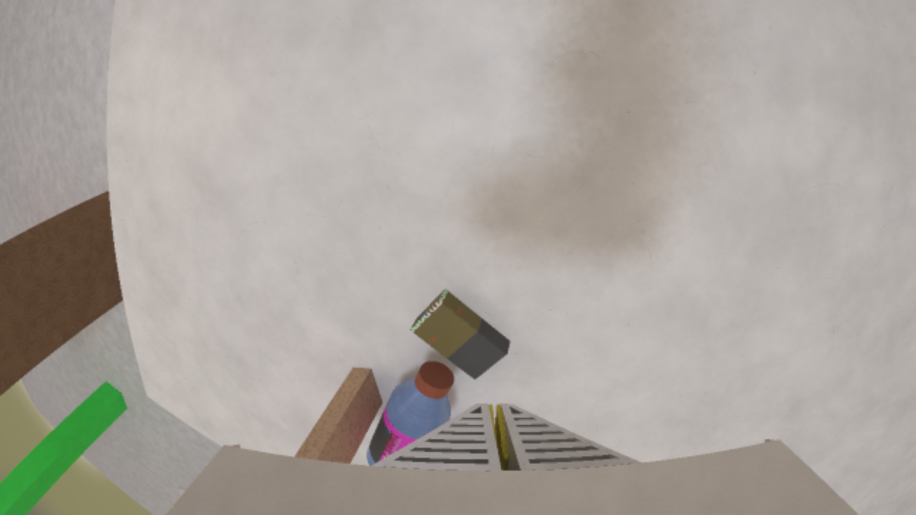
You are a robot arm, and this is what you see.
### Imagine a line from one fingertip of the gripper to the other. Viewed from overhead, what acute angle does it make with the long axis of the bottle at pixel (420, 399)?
about 69 degrees

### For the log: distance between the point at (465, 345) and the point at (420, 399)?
about 6.0 centimeters

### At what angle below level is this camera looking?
about 61 degrees

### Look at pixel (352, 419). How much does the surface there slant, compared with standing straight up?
about 0 degrees

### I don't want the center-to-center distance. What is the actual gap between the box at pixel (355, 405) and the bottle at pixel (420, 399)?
about 0.5 centimeters

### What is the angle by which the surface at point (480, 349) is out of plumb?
about 90 degrees

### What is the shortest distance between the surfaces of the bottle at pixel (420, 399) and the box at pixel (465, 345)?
about 0.8 centimeters

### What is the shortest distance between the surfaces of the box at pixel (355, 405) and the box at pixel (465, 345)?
about 8.1 centimeters

